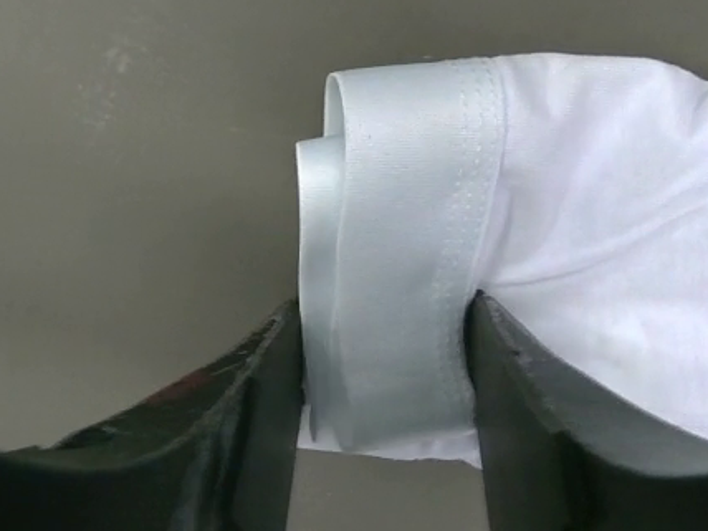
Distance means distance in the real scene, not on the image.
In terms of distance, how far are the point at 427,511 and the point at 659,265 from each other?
9.4 centimetres

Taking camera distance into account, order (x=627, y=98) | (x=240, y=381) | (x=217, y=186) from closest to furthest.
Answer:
1. (x=240, y=381)
2. (x=627, y=98)
3. (x=217, y=186)

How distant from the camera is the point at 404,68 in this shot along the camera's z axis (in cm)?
12.3

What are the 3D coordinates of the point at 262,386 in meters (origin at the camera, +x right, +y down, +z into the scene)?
(-0.013, 0.017, 0.094)

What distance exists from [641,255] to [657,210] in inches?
0.41

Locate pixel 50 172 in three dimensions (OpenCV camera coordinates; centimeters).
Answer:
(-6.3, -1.9, 13.8)

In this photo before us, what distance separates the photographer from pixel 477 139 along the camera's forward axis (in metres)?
0.12

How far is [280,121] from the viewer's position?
135 millimetres

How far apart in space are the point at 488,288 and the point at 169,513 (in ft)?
0.30

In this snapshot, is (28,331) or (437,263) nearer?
(437,263)

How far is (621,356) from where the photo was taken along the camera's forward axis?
14.0cm

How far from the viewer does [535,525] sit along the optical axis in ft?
0.24

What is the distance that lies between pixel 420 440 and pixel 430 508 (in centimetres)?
5.0

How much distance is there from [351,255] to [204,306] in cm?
4.6

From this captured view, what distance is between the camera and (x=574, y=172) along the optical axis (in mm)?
125

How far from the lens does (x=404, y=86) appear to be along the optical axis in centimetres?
11.8

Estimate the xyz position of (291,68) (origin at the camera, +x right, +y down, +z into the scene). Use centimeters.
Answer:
(-1.2, -4.0, 13.0)

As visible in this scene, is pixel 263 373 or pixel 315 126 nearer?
pixel 263 373

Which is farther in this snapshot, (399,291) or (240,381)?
(399,291)

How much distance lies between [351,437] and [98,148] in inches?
3.15

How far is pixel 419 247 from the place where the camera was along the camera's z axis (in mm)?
125

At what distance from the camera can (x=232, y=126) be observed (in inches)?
5.32

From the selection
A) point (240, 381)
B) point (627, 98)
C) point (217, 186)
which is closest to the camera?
point (240, 381)
